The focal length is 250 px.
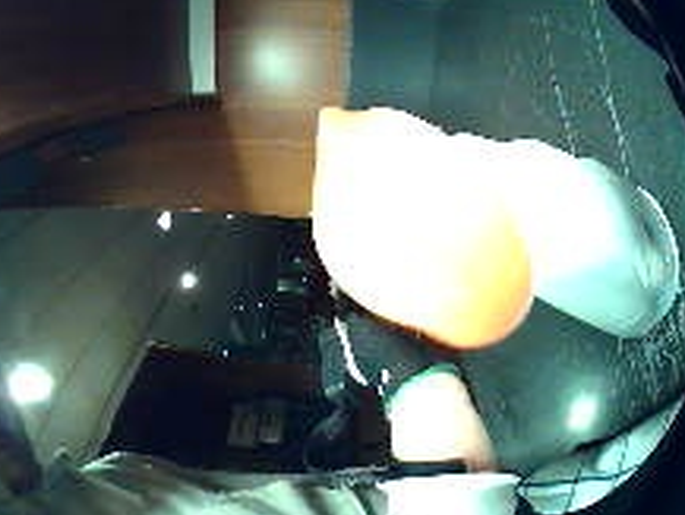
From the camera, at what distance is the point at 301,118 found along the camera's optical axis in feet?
1.750

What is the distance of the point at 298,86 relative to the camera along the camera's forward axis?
486mm

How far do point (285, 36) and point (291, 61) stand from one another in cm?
6.2

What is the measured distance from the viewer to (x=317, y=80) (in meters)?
0.484

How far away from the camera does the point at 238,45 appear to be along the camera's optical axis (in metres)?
0.397

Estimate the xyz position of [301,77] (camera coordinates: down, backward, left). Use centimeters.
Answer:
(-41.6, -47.4, 7.9)

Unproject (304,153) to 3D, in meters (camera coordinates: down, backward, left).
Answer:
(-0.267, -0.587, 0.090)

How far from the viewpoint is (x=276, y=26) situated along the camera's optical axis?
1.278ft

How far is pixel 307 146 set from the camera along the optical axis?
57.8 centimetres

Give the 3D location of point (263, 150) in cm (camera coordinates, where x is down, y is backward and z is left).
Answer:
(-27.4, -56.2, 19.3)

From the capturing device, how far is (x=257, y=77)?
45.3cm

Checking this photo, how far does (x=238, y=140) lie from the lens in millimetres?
535

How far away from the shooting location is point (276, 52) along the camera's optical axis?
427mm
